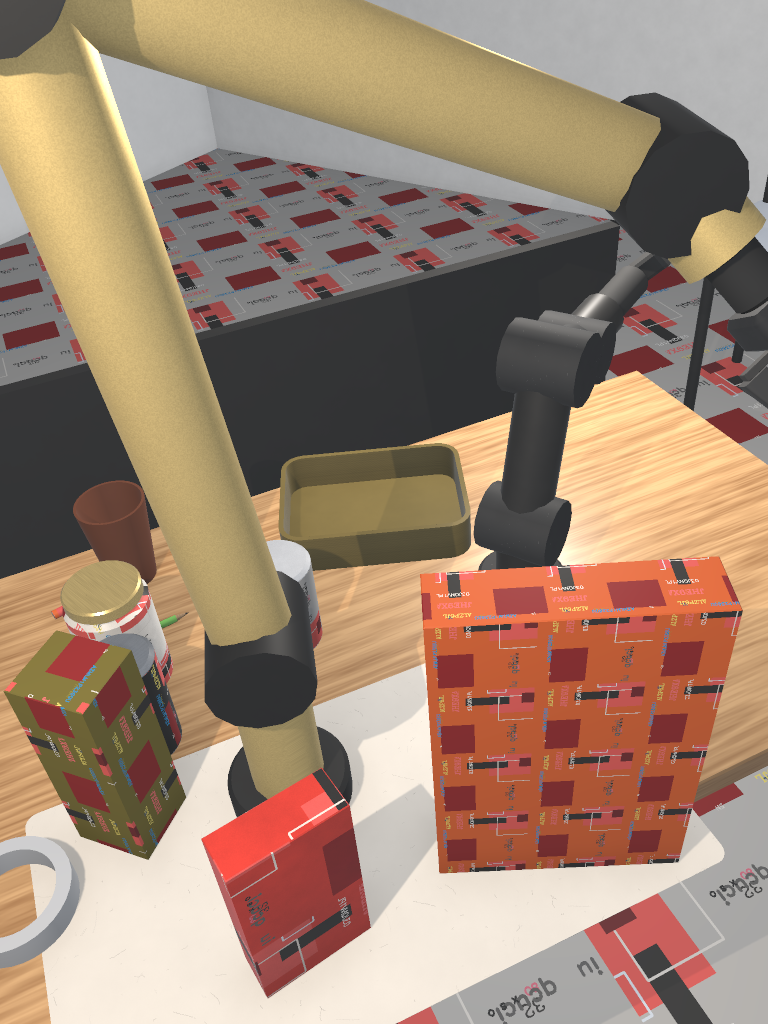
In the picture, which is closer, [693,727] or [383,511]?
[693,727]

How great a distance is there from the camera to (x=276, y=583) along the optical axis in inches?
25.50

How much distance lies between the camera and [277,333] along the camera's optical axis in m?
1.145

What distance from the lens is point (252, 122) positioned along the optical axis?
4179mm

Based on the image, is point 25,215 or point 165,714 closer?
point 25,215

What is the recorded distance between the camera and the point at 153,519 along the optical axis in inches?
48.25

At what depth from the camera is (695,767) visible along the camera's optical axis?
658 millimetres

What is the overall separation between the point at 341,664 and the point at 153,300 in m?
0.532

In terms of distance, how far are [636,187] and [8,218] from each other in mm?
3625

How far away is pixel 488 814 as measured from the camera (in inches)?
27.36

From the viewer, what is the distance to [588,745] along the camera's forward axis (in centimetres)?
64.0

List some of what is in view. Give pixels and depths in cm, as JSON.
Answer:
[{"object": "tray", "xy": [376, 504], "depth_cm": 112.8}]

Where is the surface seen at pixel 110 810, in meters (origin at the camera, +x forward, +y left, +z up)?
(0.741, 0.224, -0.245)

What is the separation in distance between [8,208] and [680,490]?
3.352 metres

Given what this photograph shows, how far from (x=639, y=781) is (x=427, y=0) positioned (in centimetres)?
339.7

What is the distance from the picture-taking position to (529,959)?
4.389ft

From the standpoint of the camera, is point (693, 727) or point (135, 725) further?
point (135, 725)

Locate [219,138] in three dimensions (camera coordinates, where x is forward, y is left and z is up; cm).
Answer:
(435.9, 79.4, 180.2)
